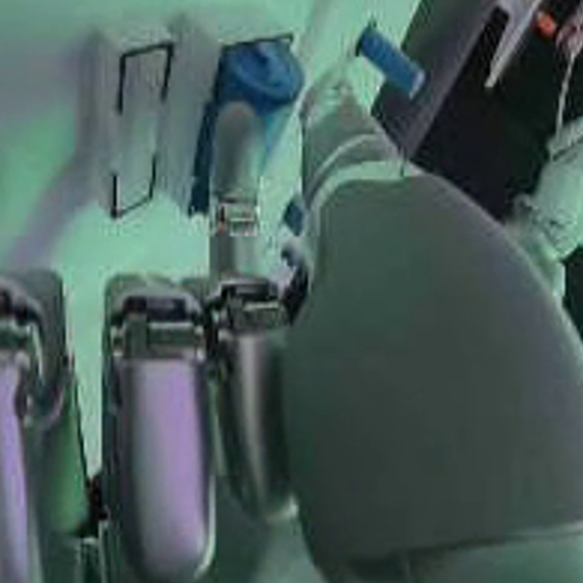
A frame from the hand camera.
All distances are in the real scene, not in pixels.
Q: Compute the norm of the vector from the spot at pixel (127, 121) to the spot at pixel (13, 171).
A: 4 cm
Q: I'm trying to figure out if the spot at pixel (168, 162) or the spot at pixel (13, 171) is closer to the camera. Which?
A: the spot at pixel (13, 171)
Q: What's the camera depth reading for the spot at pixel (127, 121)?
A: 11 cm
Q: camera distance: the spot at pixel (357, 43) less than the spot at pixel (100, 237)? (yes/no)
A: no
Q: Out of the spot at pixel (133, 124) and the spot at pixel (518, 25), which one is the farther away?
A: the spot at pixel (518, 25)
Q: Kindly provide the distance between the spot at pixel (357, 43) and the spot at pixel (133, 124).
A: 16 cm
Q: What's the spatial distance between the spot at pixel (100, 237) and the spot at pixel (518, 25)?
A: 162 cm
